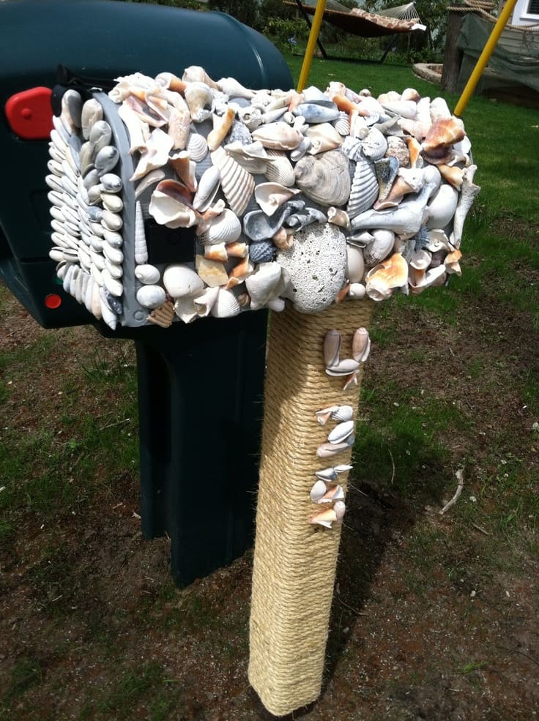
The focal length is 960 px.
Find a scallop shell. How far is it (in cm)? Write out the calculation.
Position in the image: (233, 181)
Edge pixels: (219, 148), (244, 211)
Size in pixels = √((244 - 219)² + (211 - 148)²) = 68 px
True size ≈ 7.3 cm
Distance = focal length × true size / size in pixels = 960 × 7.3 / 68 = 103.1 cm
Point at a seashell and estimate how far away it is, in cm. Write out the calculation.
Position in the image: (399, 214)
Edge pixels: (354, 230), (450, 186)
Size in pixels = √((450 - 354)² + (230 - 186)²) = 106 px
True size ≈ 12.3 cm
Distance = focal length × true size / size in pixels = 960 × 12.3 / 106 = 111.4 cm
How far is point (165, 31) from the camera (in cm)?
136.3
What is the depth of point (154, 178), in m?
0.997
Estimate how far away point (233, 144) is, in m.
1.026
